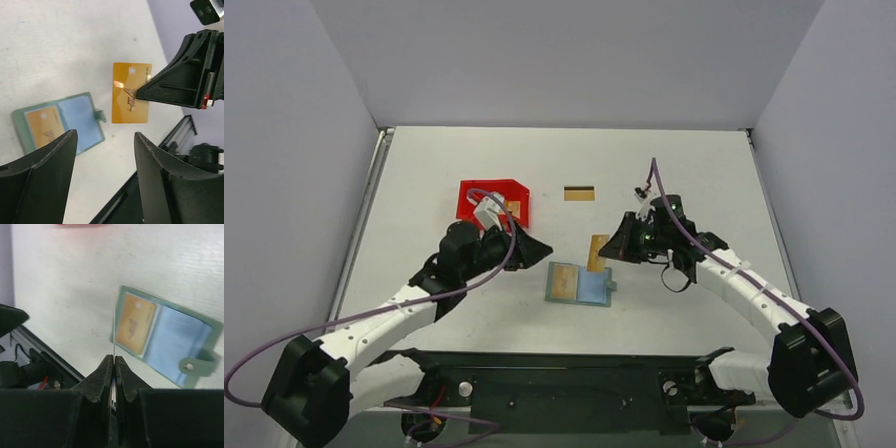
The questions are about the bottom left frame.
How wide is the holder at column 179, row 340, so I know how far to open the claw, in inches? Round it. Something like 4 inches.
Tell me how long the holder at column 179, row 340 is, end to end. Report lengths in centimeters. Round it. Best guess, 17 centimeters.
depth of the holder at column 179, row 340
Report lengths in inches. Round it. 10 inches from the camera.
